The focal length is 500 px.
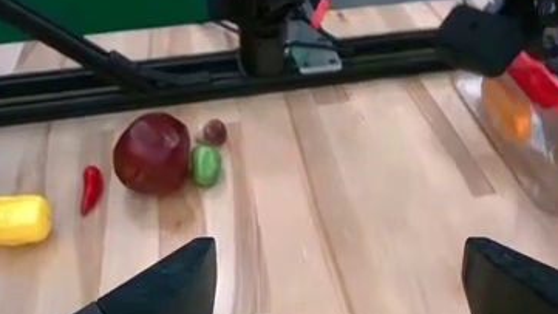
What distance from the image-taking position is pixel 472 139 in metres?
0.508

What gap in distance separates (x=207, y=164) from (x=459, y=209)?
0.759ft

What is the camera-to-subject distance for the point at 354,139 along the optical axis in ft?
1.694

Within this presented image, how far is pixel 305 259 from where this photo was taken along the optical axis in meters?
0.407

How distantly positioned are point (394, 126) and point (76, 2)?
1.209 meters

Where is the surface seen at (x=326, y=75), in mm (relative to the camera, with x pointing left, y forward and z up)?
(-56, 584, 95)

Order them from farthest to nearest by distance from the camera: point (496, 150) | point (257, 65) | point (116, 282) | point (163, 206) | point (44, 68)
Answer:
point (44, 68)
point (257, 65)
point (496, 150)
point (163, 206)
point (116, 282)

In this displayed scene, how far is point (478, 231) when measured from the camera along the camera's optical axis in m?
0.419

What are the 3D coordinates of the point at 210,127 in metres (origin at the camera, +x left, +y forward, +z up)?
(0.067, 0.506, 0.029)

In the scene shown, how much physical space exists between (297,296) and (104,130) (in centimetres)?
29.1

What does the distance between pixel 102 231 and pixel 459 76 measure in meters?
0.435

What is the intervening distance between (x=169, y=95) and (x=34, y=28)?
14.4cm

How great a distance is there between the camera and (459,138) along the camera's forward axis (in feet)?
1.677

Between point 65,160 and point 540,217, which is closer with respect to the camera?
point 540,217

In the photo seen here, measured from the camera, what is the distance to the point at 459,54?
376 millimetres

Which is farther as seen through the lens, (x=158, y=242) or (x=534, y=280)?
(x=158, y=242)

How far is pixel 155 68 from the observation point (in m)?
0.589

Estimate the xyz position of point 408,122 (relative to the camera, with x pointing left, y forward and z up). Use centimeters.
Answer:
(-14.0, 53.5, 3.6)

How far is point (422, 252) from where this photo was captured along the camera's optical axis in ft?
1.328

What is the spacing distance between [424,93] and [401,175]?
14.4cm

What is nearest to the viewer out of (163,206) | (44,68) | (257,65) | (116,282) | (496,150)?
(116,282)

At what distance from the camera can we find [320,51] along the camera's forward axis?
598 mm

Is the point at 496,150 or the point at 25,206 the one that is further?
the point at 496,150
